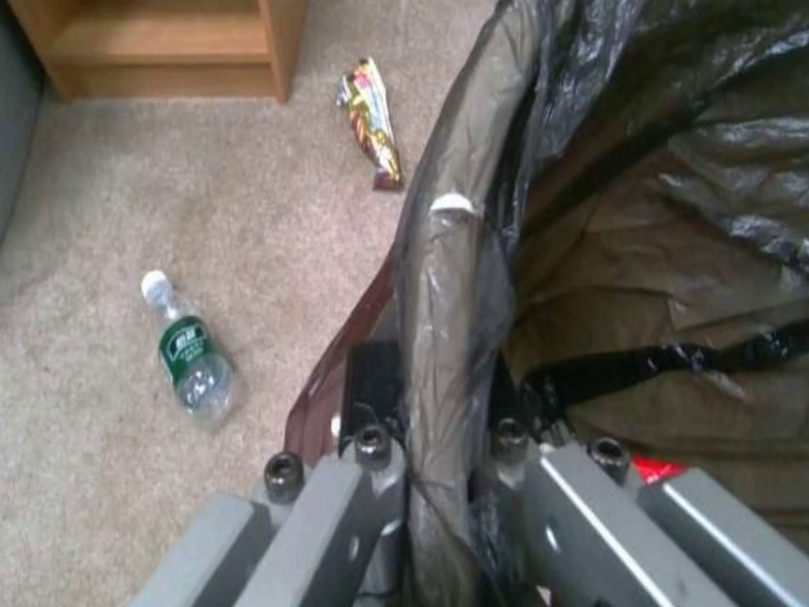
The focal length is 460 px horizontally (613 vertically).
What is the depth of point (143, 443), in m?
0.554
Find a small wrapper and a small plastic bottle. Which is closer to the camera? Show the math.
Small wrapper: at (362, 90), depth ≈ 73.6 cm
Small plastic bottle: at (199, 372), depth ≈ 52.4 cm
Depths: 52.4 < 73.6
Closer: small plastic bottle
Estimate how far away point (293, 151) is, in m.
0.734
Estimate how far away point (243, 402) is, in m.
0.559
